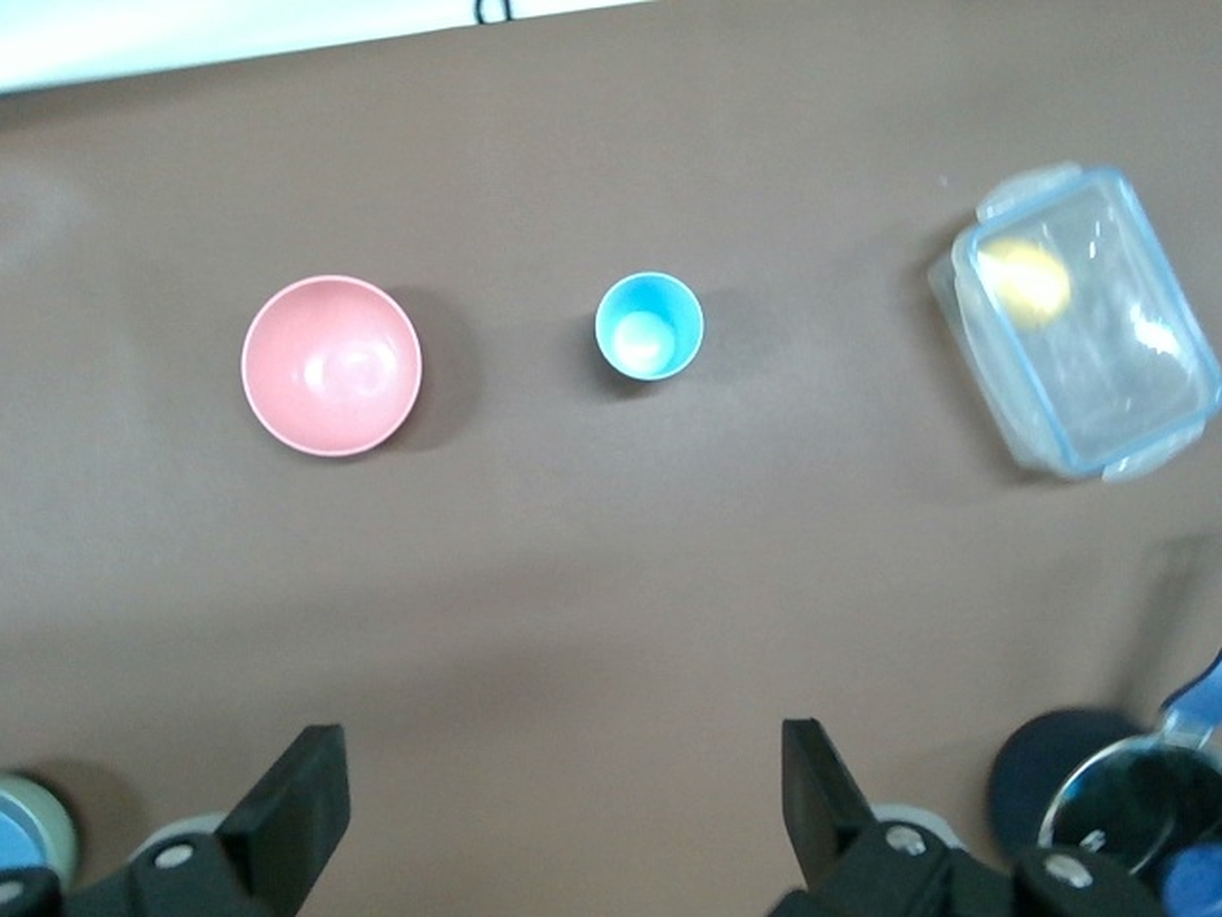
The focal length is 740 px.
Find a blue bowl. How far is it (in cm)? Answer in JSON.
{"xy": [652, 319], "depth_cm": 59.2}
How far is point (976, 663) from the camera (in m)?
0.611
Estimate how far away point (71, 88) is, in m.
0.600
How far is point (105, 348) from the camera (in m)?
0.601
